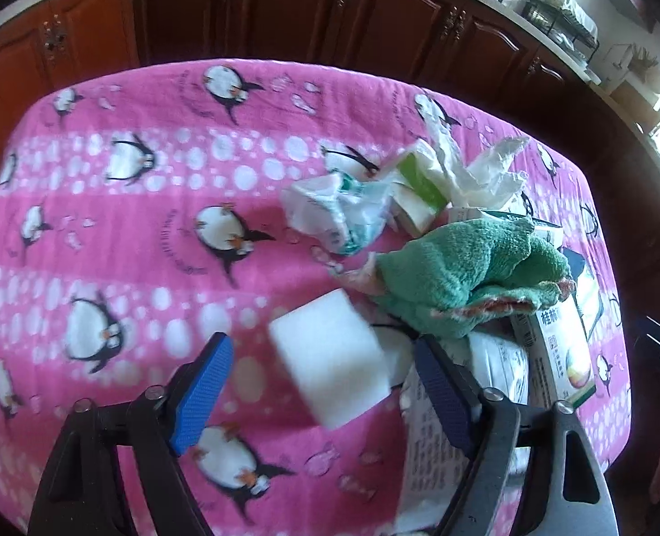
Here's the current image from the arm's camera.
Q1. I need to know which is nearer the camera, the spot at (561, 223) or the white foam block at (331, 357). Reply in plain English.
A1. The white foam block at (331, 357) is closest.

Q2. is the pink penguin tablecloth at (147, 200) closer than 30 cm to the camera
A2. Yes

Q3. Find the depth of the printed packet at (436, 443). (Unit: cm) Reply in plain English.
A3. About 11.1 cm from the camera.

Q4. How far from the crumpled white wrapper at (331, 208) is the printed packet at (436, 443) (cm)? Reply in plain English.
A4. Looks like 13.4 cm.

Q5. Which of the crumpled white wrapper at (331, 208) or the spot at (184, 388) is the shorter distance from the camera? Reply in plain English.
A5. I'd say the spot at (184, 388).

